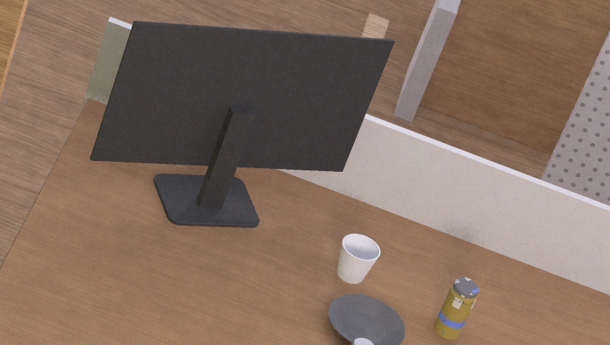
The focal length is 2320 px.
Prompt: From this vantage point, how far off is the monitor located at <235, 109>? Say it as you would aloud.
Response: five hundred two centimetres

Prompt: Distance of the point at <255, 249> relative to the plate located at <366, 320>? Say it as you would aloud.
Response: thirty centimetres

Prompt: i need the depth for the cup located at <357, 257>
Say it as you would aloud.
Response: five hundred seven centimetres

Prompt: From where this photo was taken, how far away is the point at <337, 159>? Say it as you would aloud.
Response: five hundred twenty-three centimetres

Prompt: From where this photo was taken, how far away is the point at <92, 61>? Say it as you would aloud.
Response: six hundred sixty-five centimetres

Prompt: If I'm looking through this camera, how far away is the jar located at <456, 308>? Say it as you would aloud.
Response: five hundred two centimetres

